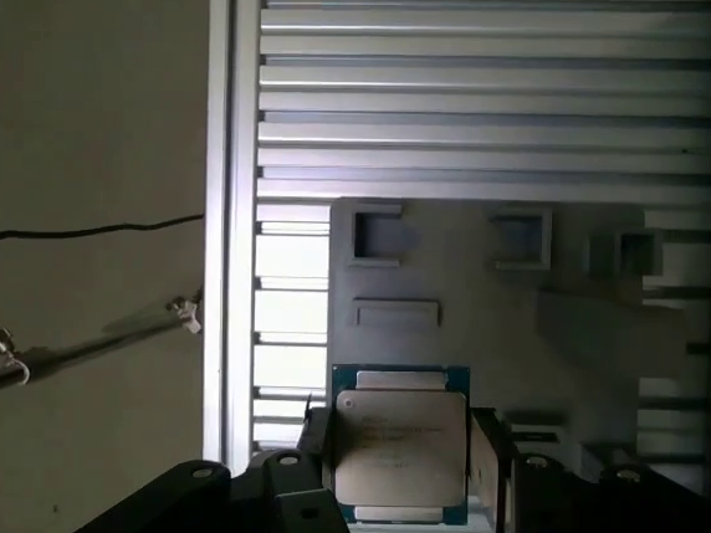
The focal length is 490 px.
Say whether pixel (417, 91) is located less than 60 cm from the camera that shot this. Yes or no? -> Yes
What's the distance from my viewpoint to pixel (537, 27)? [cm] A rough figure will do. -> 34 cm
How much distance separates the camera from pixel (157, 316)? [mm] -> 1221 mm
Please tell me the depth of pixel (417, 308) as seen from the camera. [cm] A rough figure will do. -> 33 cm
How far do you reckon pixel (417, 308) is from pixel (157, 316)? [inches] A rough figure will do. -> 41 in
